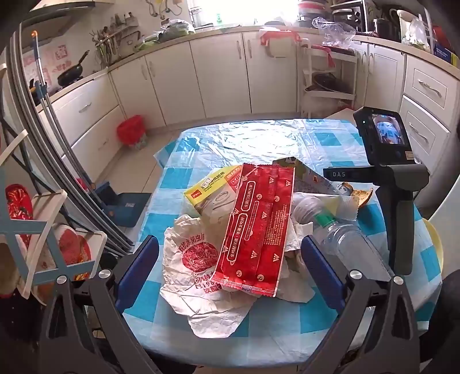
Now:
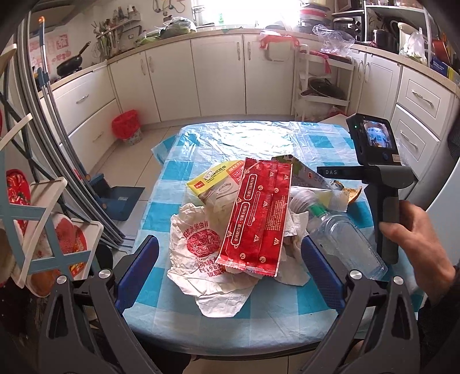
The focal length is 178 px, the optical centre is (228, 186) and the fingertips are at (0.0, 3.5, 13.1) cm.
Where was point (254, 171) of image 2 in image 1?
[252, 177]
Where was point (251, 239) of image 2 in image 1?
[248, 255]
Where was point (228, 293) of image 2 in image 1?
[223, 313]
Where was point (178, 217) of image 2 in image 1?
[173, 230]
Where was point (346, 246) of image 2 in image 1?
[354, 260]
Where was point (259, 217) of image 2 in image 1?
[257, 230]
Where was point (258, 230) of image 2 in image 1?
[256, 245]
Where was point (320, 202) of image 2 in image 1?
[327, 210]
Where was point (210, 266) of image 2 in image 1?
[207, 282]
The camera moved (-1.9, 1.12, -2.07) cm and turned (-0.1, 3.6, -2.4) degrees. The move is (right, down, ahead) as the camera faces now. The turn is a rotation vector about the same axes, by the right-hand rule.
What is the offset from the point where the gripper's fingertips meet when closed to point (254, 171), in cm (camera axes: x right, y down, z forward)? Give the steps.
In image 1: (252, 177)
Lens distortion: small
With the camera's turn undone = (252, 177) rotated by (0.1, -3.6, 2.4) degrees = (241, 178)
Shift in x = 241 - 254 = -13 px
Pixels from centre = 241 - 228 = 13 px
Depth = (focal length * move right - pixels from centre * move ahead) / shift = (178 * (-1.9) - 13 * (-2.07)) / (-13) = (-338.2 - (-26.91)) / (-13) = -311.29 / (-13) = 23.9 cm
Right of the camera ~ 3.5 cm
Down from the camera ~ -2.2 cm
From the fingertips = (right, down, depth) - fingertips = (3.5, -2.2, 23.9) - (0.0, 3.5, 13.1) = (3.5, -5.7, 10.8) cm
Would closing now pinch that exact spot? no
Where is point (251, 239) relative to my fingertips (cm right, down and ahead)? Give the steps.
In image 1: (248, 255)
Lens distortion: small
With the camera's turn undone = (248, 255) rotated by (0.1, -3.6, 2.4) degrees = (234, 255)
Shift in x = 234 - 251 = -17 px
Pixels from centre = 234 - 228 = 6 px
Depth = (focal length * move right - pixels from centre * move ahead) / shift = (178 * (-1.9) - 6 * (-2.07)) / (-17) = (-338.2 - (-12.42)) / (-17) = -325.78 / (-17) = 19.2 cm
Right of the camera ~ 2.5 cm
Down from the camera ~ 5.9 cm
From the fingertips = (right, down, depth) - fingertips = (2.5, 5.9, 19.2) - (0.0, 3.5, 13.1) = (2.5, 2.4, 6.1) cm
Would closing now pinch that exact spot? no
